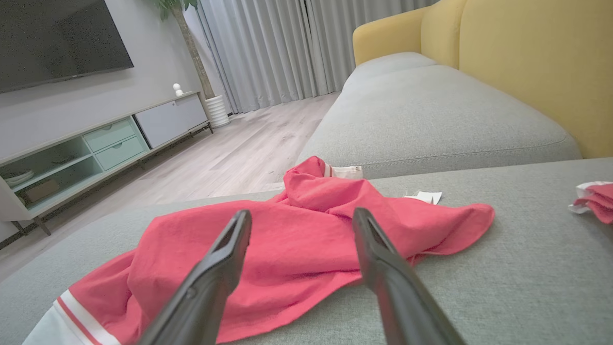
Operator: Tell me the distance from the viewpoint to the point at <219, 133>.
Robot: 2.894 meters.
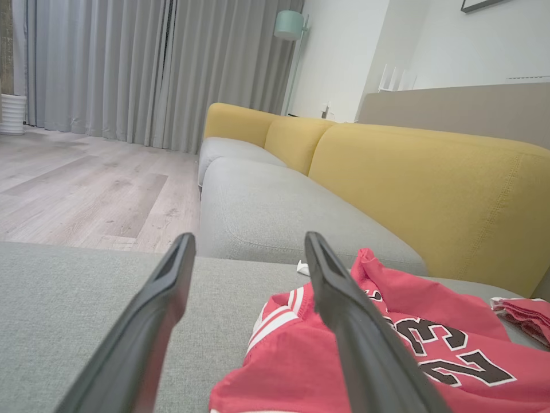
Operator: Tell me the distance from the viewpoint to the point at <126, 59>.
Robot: 2.927 meters.
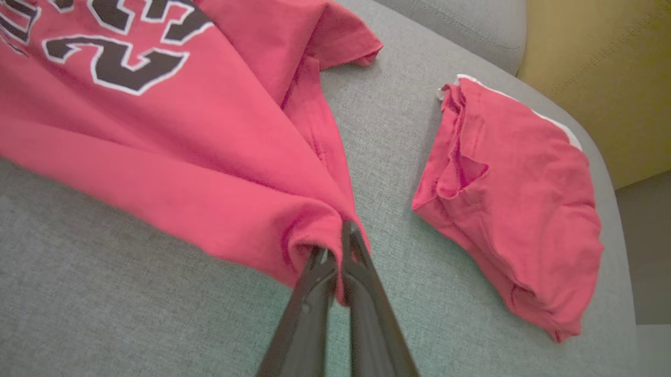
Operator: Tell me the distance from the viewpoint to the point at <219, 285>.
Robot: 0.140 meters.
